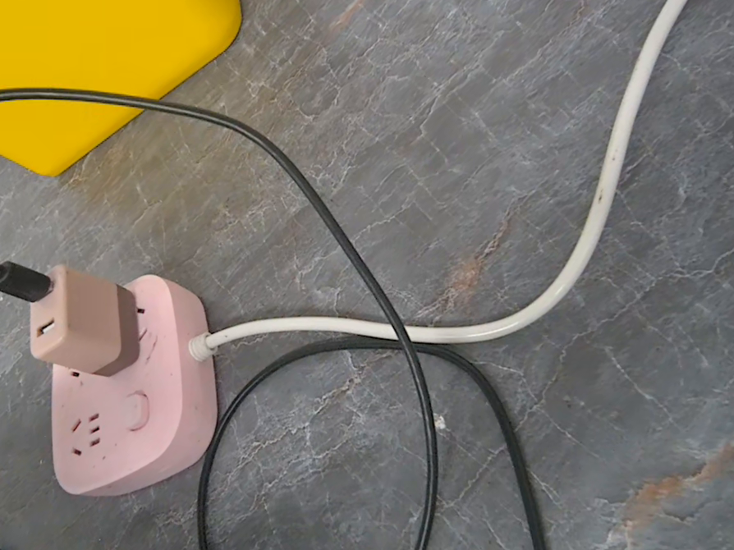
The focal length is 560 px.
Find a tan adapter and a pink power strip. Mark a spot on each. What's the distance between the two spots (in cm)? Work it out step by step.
Tan adapter: at (84, 319), depth ≈ 26.2 cm
Pink power strip: at (133, 422), depth ≈ 27.0 cm
Difference across the image ≈ 5.1 cm
Depth difference = 27.0 - 26.2 = 0.8 cm
Distance = √(difference across the image² + depth difference²) = √(5.1² + 0.8²) = 5.2 cm
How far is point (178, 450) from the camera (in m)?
0.265
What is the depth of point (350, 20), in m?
0.307
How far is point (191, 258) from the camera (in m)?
0.328
